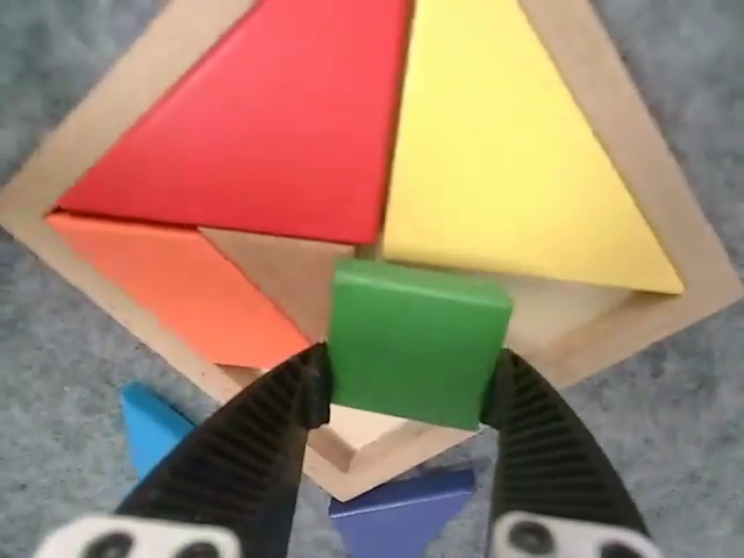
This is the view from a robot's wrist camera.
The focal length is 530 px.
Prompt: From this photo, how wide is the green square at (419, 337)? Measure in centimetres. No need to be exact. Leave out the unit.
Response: 4

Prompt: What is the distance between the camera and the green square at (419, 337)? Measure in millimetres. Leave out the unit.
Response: 113

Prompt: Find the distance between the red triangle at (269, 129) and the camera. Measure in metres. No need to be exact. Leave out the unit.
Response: 0.11

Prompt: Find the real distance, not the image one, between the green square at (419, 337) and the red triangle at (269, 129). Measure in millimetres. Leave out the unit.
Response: 53

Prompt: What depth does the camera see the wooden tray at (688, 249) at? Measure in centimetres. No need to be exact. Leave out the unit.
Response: 12

